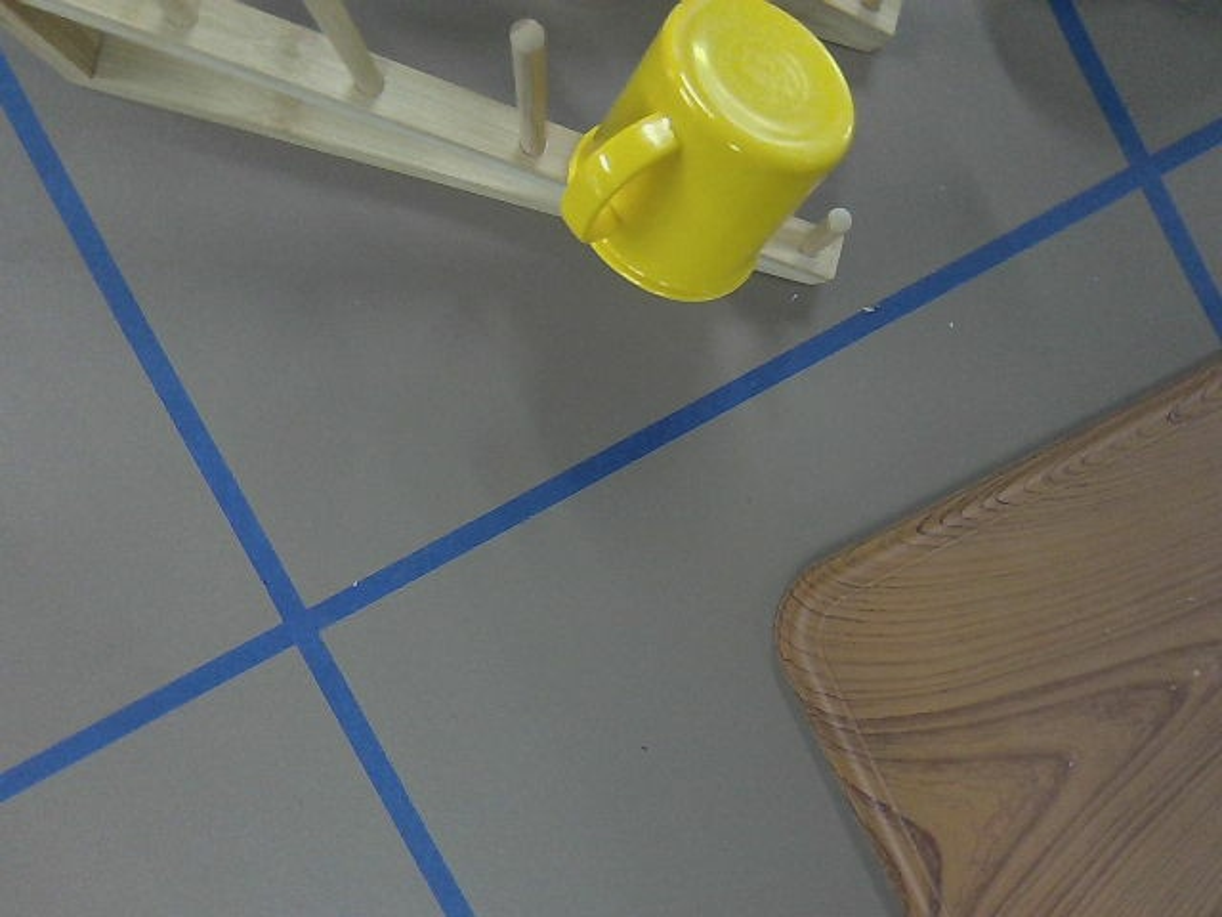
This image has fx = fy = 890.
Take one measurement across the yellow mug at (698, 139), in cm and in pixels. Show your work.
True span ~ 6.4 cm
Edge pixels: (625, 88), (795, 208)
Span in pixels = sqrt((795 - 625)**2 + (208 - 88)**2) = 208 px
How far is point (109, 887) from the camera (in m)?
0.35
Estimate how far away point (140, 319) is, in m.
0.35
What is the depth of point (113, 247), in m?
0.35
